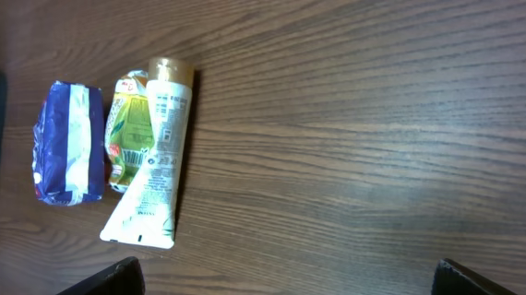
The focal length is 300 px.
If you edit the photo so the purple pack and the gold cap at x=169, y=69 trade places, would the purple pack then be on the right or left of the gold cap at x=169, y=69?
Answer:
right
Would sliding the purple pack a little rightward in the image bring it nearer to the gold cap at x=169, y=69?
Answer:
yes
